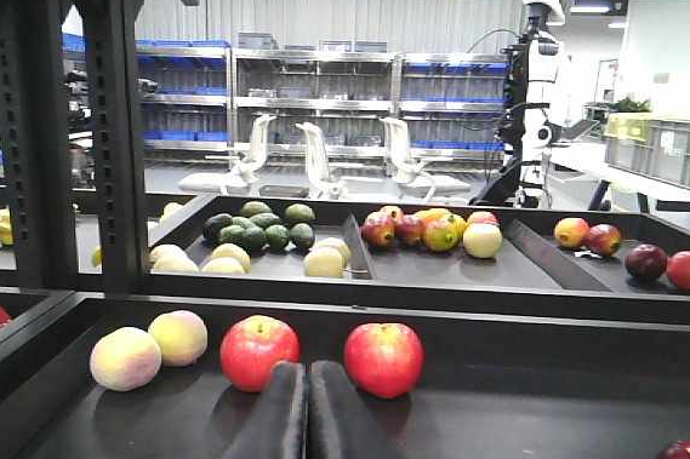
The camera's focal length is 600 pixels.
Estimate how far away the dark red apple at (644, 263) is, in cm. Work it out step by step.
Physical size: about 7.4 cm
Edges: (633, 275), (660, 248)
Size in pixels = sqrt((660 - 633)^2 + (275 - 248)^2) = 38 px
Depth = focal length * physical size / size in pixels = 600 * 7.4 / 38 = 116.8 cm
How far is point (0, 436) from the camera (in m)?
0.603
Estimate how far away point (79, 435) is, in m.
0.645
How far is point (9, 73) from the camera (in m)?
0.819
